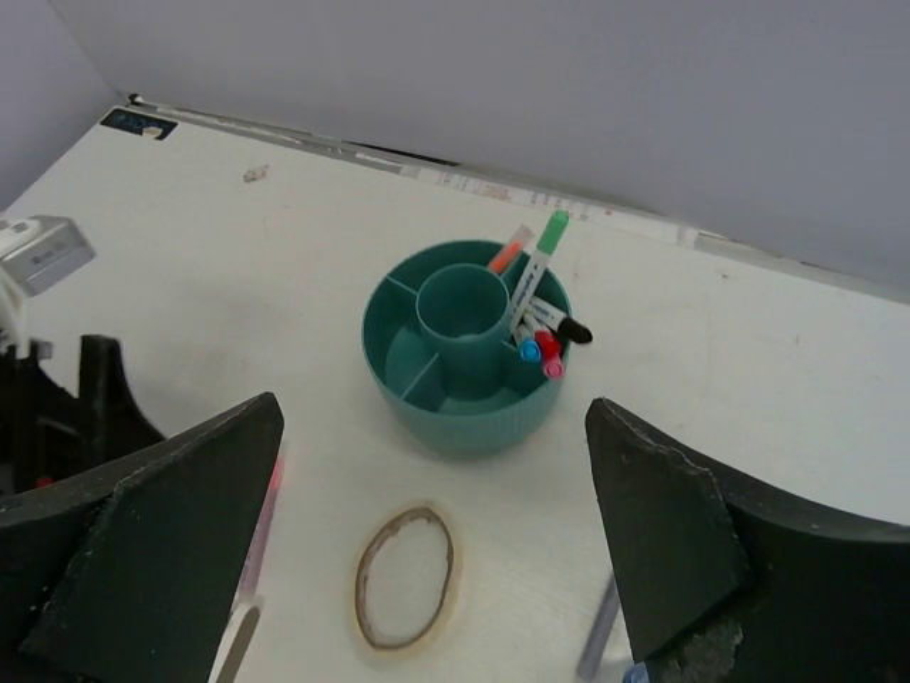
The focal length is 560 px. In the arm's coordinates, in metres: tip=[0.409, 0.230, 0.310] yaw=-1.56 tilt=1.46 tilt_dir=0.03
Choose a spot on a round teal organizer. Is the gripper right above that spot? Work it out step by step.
Round teal organizer: pixel (450, 373)
Going straight down, the gripper lands at: (491, 592)
Gap right in the image ≈ -0.022 m
Gap up in the image ≈ 0.134 m
Image right, in the arm's axes = (cos(yaw), sin(yaw)) = (cos(-1.56), sin(-1.56)) = (0.011, -1.000)
Image up, in the arm's axes = (-sin(yaw), cos(yaw)) = (1.000, 0.011)
Move = gap right × image right + gap up × image up = -0.022 × (0.011, -1.000) + 0.134 × (1.000, 0.011) = (0.134, 0.023) m
Goal = tip + move = (0.409, 0.230) + (0.134, 0.023) = (0.543, 0.253) m
Distance to move = √(0.134² + 0.023²) = 0.136 m
Lined up (within 0.02 m)? 0.136 ≥ 0.02, so no
